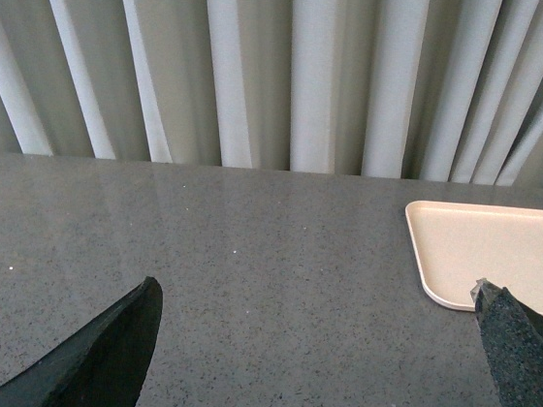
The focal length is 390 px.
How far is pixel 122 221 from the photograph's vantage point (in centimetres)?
56.7

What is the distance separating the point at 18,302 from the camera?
0.427 m

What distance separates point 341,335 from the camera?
38.3cm

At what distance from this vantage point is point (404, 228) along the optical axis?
0.549 meters

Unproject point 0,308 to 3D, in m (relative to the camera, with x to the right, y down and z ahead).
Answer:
(-0.293, 0.114, 0.420)

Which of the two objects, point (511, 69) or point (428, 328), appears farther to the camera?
point (511, 69)

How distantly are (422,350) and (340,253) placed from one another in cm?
16.3

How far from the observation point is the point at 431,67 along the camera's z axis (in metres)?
0.608

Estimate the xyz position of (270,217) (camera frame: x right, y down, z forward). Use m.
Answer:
(-0.002, 0.021, 0.576)

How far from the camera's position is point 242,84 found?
0.622m

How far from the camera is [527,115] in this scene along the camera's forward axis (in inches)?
24.21

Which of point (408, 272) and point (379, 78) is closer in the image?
point (408, 272)

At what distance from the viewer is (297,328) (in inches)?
15.42

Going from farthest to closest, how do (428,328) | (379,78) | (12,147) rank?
(12,147) → (379,78) → (428,328)

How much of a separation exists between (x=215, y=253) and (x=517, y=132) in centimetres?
51.3

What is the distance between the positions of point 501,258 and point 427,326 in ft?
0.572

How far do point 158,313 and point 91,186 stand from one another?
2.077 ft

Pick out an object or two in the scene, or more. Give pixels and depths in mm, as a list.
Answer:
- plate (513, 259): 483 mm
